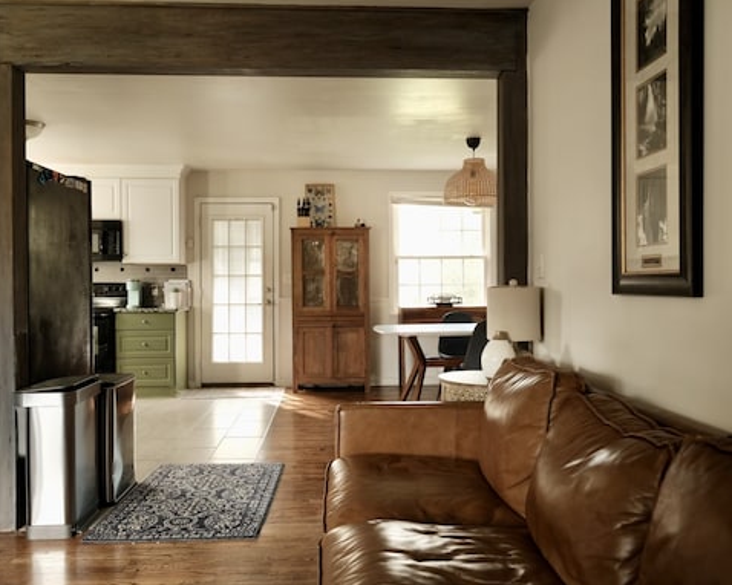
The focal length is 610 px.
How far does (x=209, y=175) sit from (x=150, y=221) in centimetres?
85

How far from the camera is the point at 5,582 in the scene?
7.65ft

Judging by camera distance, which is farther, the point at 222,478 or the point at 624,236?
the point at 222,478

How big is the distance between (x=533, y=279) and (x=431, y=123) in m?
2.37

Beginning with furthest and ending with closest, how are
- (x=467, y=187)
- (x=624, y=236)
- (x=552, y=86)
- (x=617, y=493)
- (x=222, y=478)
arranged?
1. (x=467, y=187)
2. (x=222, y=478)
3. (x=552, y=86)
4. (x=624, y=236)
5. (x=617, y=493)

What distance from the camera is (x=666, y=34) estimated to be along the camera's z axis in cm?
172

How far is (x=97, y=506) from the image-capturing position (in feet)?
10.1

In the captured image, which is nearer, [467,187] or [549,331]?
[549,331]

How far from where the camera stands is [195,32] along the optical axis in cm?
294

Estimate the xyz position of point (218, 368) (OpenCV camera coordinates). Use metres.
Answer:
(-1.69, 0.87, 6.91)

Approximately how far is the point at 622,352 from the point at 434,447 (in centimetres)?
81

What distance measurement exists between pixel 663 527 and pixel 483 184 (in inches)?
151

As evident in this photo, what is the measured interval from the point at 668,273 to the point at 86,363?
319 centimetres

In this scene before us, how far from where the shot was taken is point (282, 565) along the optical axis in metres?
2.45

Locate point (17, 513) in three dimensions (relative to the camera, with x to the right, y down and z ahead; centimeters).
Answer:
(-165, 105, 286)

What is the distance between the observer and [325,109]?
14.9 ft

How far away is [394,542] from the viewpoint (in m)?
1.57

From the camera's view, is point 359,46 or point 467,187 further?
point 467,187

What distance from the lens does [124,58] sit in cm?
293

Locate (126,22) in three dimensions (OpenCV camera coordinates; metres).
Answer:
(-1.15, -1.29, 2.93)

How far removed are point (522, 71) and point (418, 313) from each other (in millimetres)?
3854

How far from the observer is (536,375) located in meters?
1.99

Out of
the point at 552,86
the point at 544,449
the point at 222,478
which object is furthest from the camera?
the point at 222,478
